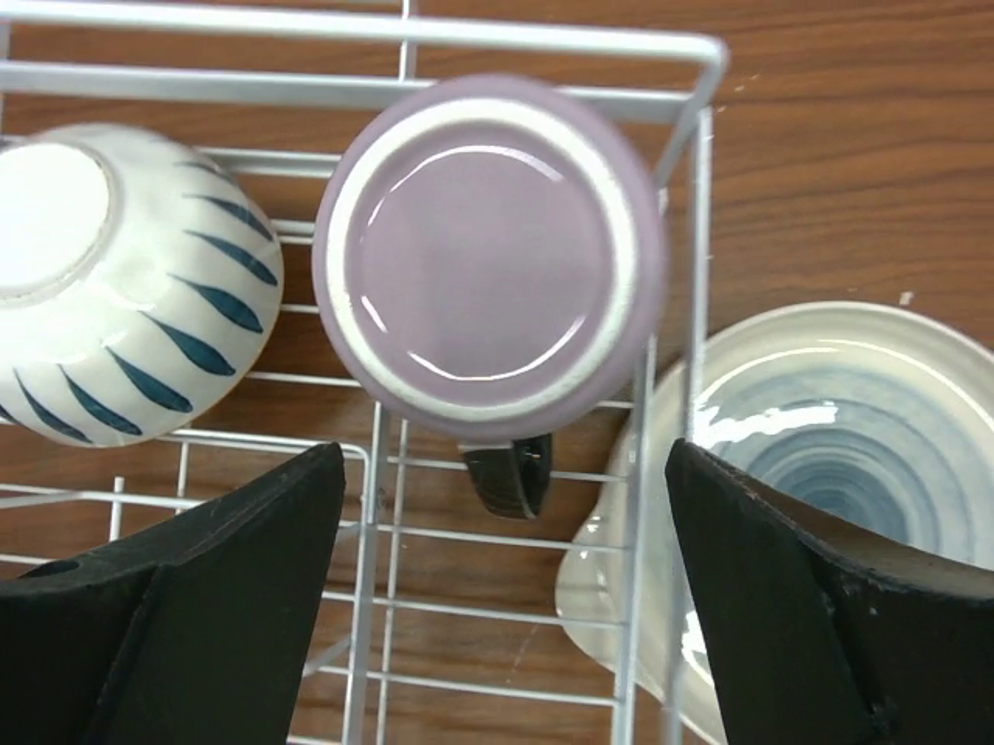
Prompt: Does the purple cup fit in 50 mm of space side to side?
Response: no

Prompt: Which is closer: the white bowl seen at column 143, row 264, the cream plate?
Response: the white bowl

Prompt: Compute the norm of the vector from the cream plate seen at column 850, row 404 to the white bowl seen at column 143, row 264.
Response: 260 mm

